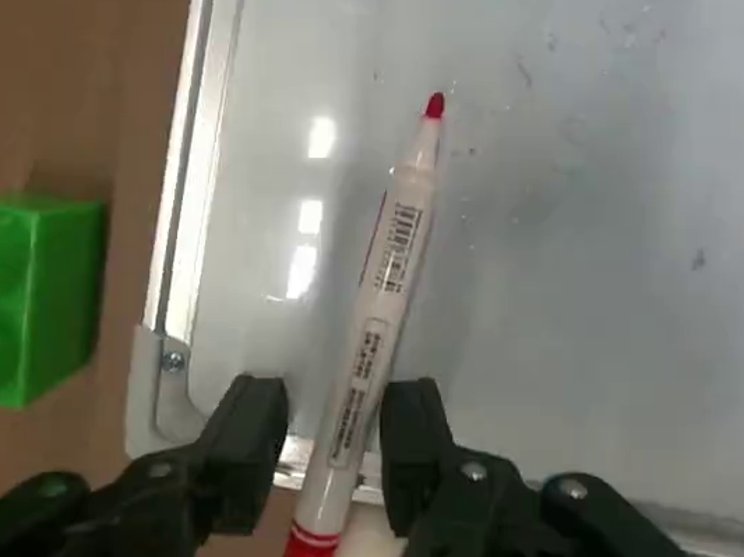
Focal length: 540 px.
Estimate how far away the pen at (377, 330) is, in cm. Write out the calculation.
Physical span: about 1.5 cm
Edge pixels: (351, 323), (400, 337)
Apparent span = sqrt((400 - 351)^2 + (337 - 323)^2) = 51 px
Distance = focal length * physical span / apparent span = 540 * 1.5 / 51 = 15.9 cm
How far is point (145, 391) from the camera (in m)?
0.167
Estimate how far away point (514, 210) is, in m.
0.163
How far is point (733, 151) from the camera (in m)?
0.159
